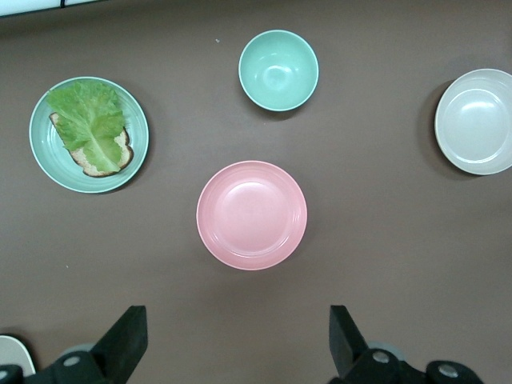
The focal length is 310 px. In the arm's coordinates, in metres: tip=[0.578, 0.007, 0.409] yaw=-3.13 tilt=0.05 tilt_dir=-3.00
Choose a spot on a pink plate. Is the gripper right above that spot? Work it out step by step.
Pink plate: at (251, 218)
Spot straight below the gripper: (241, 211)
Offset right in the image ≈ 0.019 m
Offset up in the image ≈ -0.012 m
Image right, in the arm's axes = (cos(yaw), sin(yaw)) = (cos(-3.13), sin(-3.13)) = (-1.000, -0.012)
Image up, in the arm's axes = (-sin(yaw), cos(yaw)) = (0.012, -1.000)
Move = offset right × image right + offset up × image up = 0.019 × (-1.000, -0.012) + (-0.012) × (0.012, -1.000) = (-0.019, 0.012) m
Target = tip + move = (0.578, 0.007) + (-0.019, 0.012) = (0.559, 0.019) m
Distance to move = √((-0.019)² + 0.012²) = 0.022 m
Lined up (within 0.02 m)? 0.022 ≥ 0.02, so no
